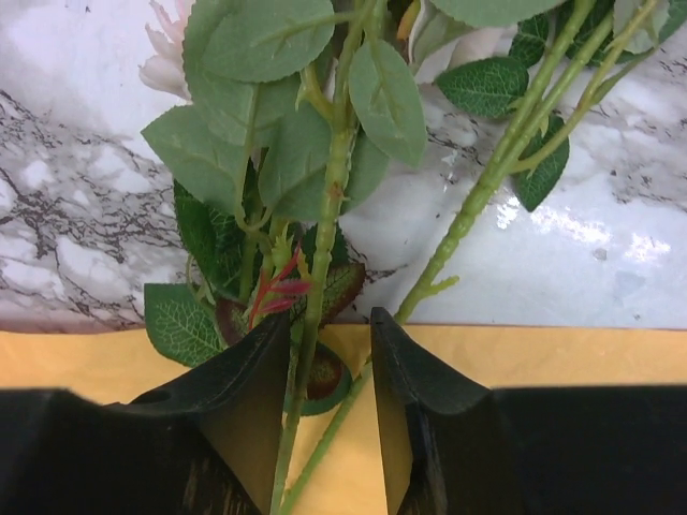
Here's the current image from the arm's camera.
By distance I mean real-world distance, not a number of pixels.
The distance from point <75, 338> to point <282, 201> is one hundred twenty-five millimetres.
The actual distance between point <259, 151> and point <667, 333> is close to one hundred sixty millimetres.
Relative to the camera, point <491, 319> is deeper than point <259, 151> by fifty-four millimetres.
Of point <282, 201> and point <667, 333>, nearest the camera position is point <282, 201>.
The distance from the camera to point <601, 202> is one hundred fifty millimetres.
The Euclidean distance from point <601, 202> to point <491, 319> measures fifty-eight millimetres.
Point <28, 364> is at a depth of one hundred ninety millimetres.
